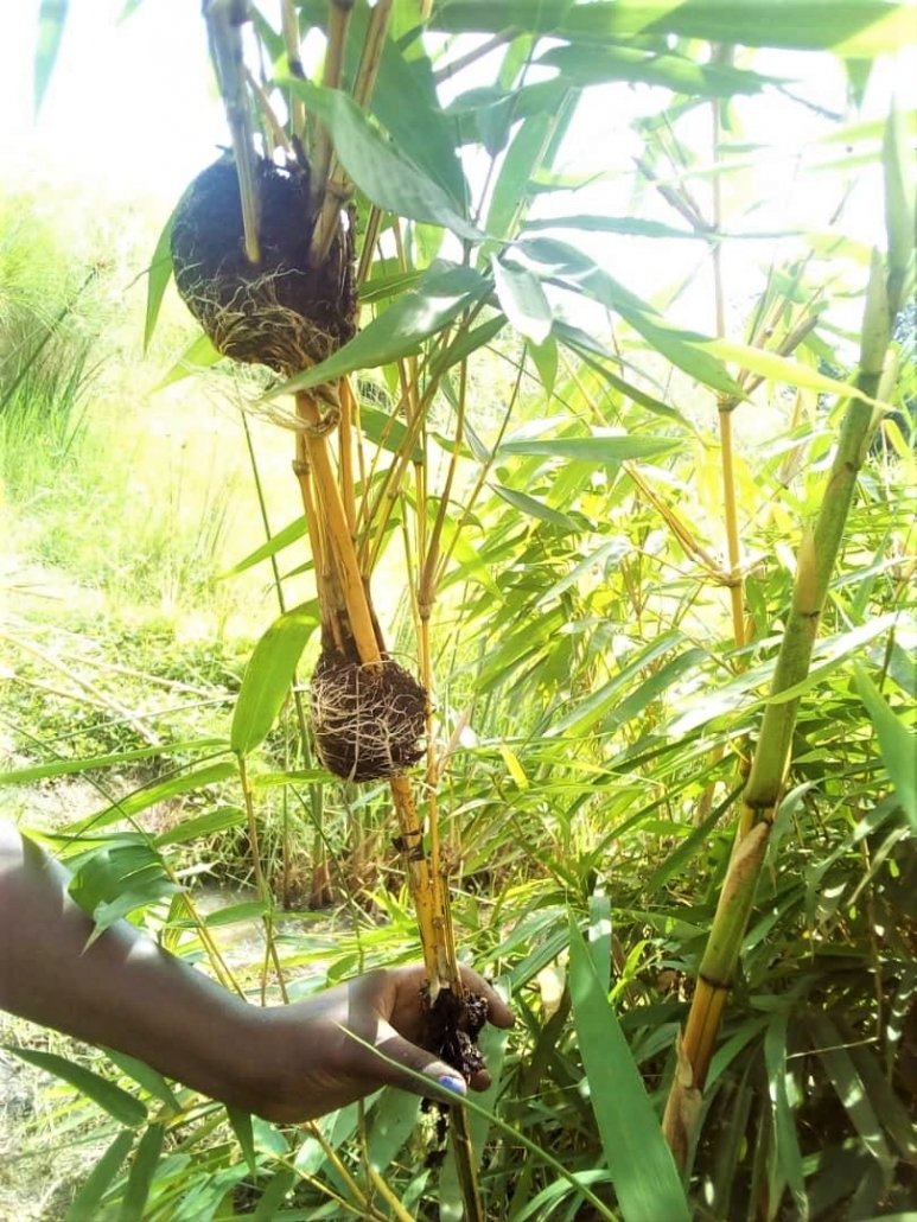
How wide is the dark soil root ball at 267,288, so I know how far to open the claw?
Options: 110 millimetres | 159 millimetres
110 millimetres
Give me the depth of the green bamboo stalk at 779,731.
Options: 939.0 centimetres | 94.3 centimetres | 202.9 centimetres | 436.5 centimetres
94.3 centimetres
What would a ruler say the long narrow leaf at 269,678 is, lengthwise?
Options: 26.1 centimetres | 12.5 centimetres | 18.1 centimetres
12.5 centimetres
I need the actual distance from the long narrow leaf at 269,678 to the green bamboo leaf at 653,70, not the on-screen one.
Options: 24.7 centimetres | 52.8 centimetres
52.8 centimetres
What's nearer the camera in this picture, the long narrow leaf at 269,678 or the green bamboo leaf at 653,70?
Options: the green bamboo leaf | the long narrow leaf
the green bamboo leaf
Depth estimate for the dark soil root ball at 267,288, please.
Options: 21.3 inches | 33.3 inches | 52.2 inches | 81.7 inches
33.3 inches
